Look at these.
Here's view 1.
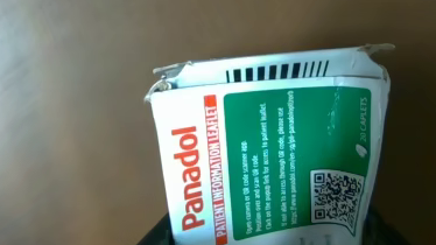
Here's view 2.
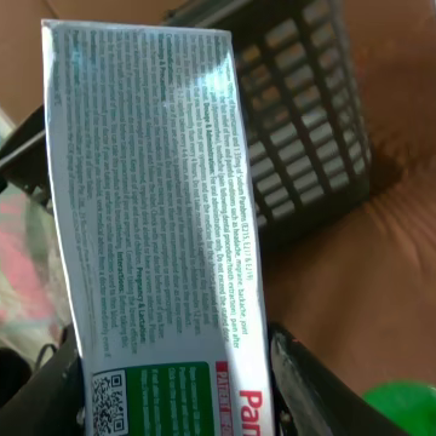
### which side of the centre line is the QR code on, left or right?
left

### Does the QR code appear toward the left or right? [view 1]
right

